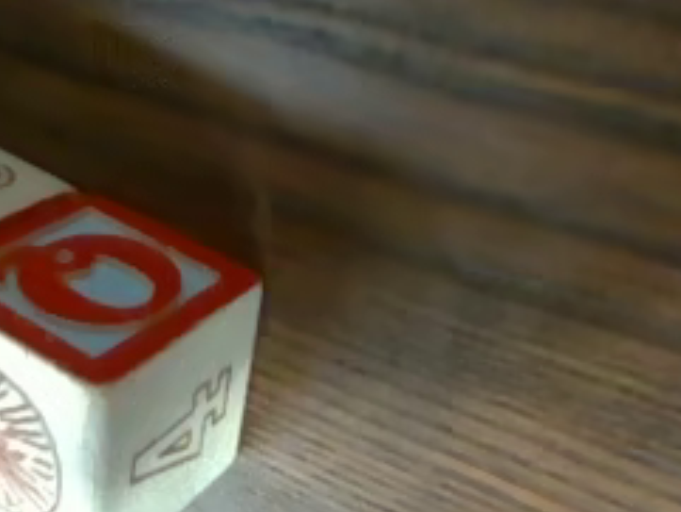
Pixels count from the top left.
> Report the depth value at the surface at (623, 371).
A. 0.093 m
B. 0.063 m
A
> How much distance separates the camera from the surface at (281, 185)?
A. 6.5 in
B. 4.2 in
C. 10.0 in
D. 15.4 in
B
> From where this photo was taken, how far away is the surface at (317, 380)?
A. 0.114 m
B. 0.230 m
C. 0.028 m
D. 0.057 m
A
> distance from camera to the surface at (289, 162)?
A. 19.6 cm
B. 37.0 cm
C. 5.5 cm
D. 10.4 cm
D
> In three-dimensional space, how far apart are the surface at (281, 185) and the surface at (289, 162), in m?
0.003 m
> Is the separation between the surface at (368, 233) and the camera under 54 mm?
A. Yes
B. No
B
